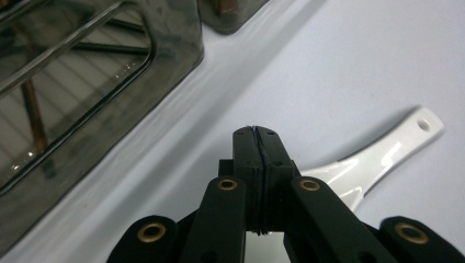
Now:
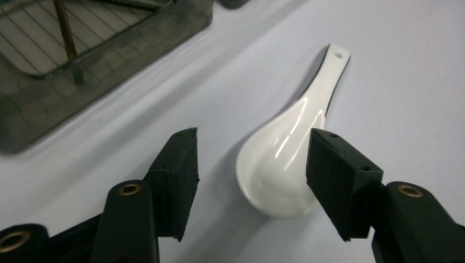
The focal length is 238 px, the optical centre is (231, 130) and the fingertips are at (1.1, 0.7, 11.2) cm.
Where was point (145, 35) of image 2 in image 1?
[129, 91]
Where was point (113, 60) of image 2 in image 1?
[93, 130]
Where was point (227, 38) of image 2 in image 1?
[224, 75]
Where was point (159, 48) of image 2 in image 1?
[146, 103]
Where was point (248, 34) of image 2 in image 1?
[249, 66]
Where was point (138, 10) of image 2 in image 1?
[118, 54]
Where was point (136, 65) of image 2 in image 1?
[121, 129]
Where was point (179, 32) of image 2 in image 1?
[167, 78]
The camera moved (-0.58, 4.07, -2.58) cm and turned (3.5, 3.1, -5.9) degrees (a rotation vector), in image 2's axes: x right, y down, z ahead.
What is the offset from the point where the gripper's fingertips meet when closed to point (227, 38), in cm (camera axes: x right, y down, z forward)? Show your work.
In image 1: (224, 75)
Lens distortion: small
Corrected for the turn = (224, 75) rotated by (-3.5, -3.1, 5.9) degrees = (216, 89)
Parallax in y = 89 − 38 = 51 px
Pixels from centre = 89 − 130 = -41 px
Depth = (focal length × move down − pixels from centre × move ahead) / parallax = (238 × 4.07 − (-41) × (-2.58)) / 51 = (968.66 − 105.78) / 51 = 862.88 / 51 = 16.9 cm
Right of the camera = (x − centre x) × depth / focal length = (227 − 231) × 16.9 / 238 = -0.3 cm
Down from the camera = (y − centre y) × depth / focal length = (38 − 130) × 16.9 / 238 = -6.5 cm
From the fingertips = (right, down, depth) − fingertips = (-0.3, -6.5, 16.9) − (1.1, 0.7, 11.2) = (-1.4, -7.2, 5.7) cm
Would the fingertips close on that exact spot? no
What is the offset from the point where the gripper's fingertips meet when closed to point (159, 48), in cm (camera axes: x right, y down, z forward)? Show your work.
In image 1: (146, 103)
Lens distortion: small
Corrected for the turn = (146, 103) rotated by (-3.5, -3.1, 5.9) degrees = (134, 108)
Parallax in y = 108 − 48 = 60 px
Pixels from centre = 108 − 130 = -22 px
Depth = (focal length × move down − pixels from centre × move ahead) / parallax = (238 × 4.07 − (-22) × (-2.58)) / 60 = (968.66 − 56.76) / 60 = 911.9 / 60 = 15.2 cm
Right of the camera = (x − centre x) × depth / focal length = (159 − 231) × 15.2 / 238 = -4.6 cm
Down from the camera = (y − centre y) × depth / focal length = (48 − 130) × 15.2 / 238 = -5.2 cm
From the fingertips = (right, down, depth) − fingertips = (-4.6, -5.2, 15.2) − (1.1, 0.7, 11.2) = (-5.7, -5.9, 4.0) cm
Would the fingertips close on that exact spot? no
